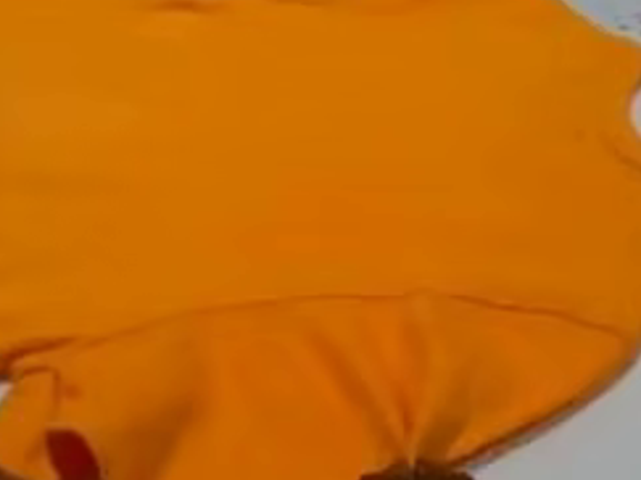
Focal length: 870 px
> Given pixel (101, 309) and pixel (244, 468), return the one closer to the camera.
pixel (244, 468)
> Given pixel (11, 96) and pixel (112, 257), return the one closer to the camera.
pixel (112, 257)
> Given pixel (523, 93) and pixel (59, 270), return the one closer to the camera.
pixel (59, 270)
> Quick one: depth of pixel (542, 1), in centimeters?
56.0 centimeters
> So how far is pixel (11, 96) from pixel (101, 309), in centimeters?
22.3 centimeters
> Can you estimate how far pixel (542, 1) is from pixel (523, 93), in centimeters?
14.3 centimeters
